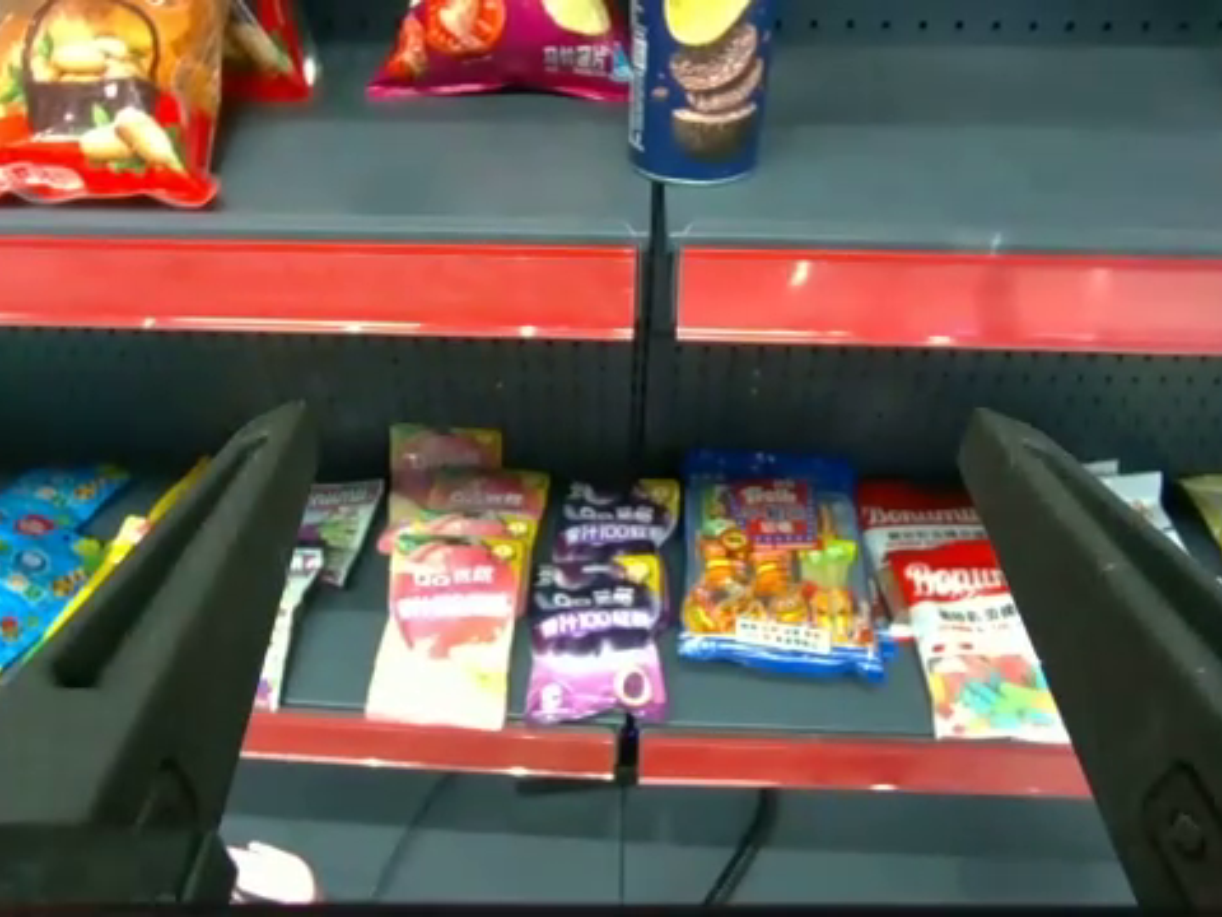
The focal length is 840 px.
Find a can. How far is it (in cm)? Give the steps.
Location: (698, 54)
Edge pixels: (633, 89), (765, 92)
Apparent span = √((765 − 633)² + (92 − 89)²) = 132 px
Real span ≈ 6.2 cm
Distance = focal length × real span / apparent span = 840 × 6.2 / 132 = 39.5 cm
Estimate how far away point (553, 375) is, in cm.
79.0
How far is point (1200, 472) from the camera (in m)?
0.837
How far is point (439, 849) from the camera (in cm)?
94.8
